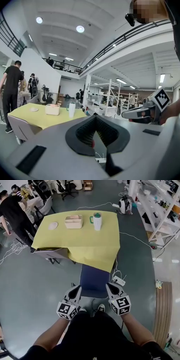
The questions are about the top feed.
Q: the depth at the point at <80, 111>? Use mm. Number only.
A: 1071
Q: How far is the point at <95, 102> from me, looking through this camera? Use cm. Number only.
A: 240.0
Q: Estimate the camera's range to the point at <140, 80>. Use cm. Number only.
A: 295.3
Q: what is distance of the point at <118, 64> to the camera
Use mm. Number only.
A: 2170
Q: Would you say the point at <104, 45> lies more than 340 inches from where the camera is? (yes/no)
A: No.
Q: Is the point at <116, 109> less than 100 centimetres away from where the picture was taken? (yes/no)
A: No.
